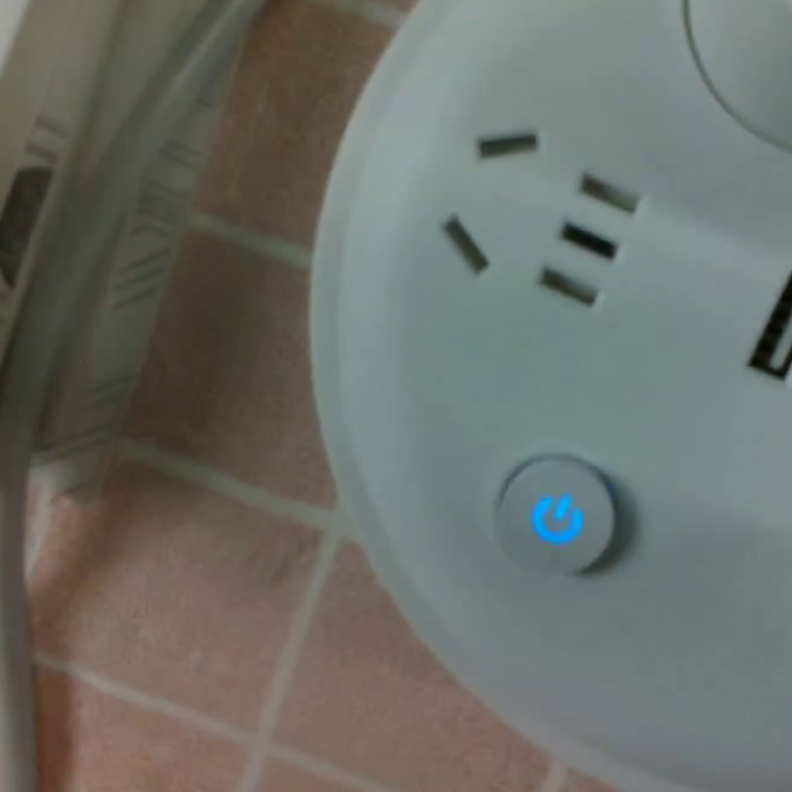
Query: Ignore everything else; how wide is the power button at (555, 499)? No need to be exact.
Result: I'd say 15 millimetres.
